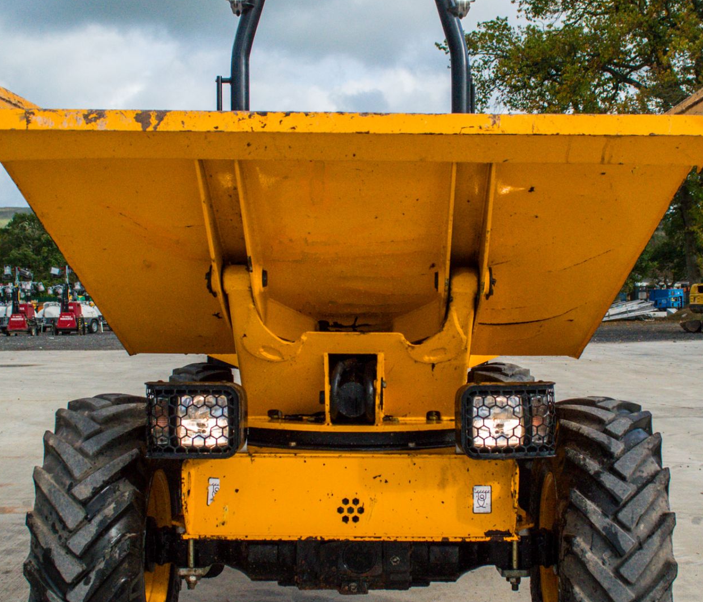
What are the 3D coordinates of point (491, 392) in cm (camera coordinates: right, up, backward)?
(43, -28, -288)

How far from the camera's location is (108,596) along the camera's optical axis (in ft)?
9.44

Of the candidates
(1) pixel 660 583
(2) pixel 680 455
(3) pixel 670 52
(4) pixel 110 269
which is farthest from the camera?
(3) pixel 670 52

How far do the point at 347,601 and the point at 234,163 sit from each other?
2.26 m

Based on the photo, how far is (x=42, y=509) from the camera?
2.94 metres

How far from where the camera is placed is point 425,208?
3.08 m

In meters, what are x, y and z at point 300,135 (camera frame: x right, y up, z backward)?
(-0.14, 0.47, -2.66)

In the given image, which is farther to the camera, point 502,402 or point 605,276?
point 605,276

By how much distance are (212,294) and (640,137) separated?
5.37ft

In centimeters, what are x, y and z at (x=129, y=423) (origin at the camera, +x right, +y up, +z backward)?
(-73, -40, -311)

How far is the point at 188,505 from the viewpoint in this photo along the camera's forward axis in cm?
296

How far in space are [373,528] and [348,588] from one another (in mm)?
249

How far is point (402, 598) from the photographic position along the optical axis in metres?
4.28

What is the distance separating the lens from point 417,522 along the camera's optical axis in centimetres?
292

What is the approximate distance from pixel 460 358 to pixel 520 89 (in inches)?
1233

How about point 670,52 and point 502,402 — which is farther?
point 670,52

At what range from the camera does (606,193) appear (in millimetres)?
3005

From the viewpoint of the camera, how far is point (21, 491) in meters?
6.55

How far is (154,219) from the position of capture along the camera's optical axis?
3.13m

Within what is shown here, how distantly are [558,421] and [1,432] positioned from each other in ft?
24.0

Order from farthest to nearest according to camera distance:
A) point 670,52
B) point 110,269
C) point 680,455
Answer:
point 670,52
point 680,455
point 110,269

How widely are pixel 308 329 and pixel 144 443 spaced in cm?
87

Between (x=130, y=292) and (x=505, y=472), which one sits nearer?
(x=505, y=472)
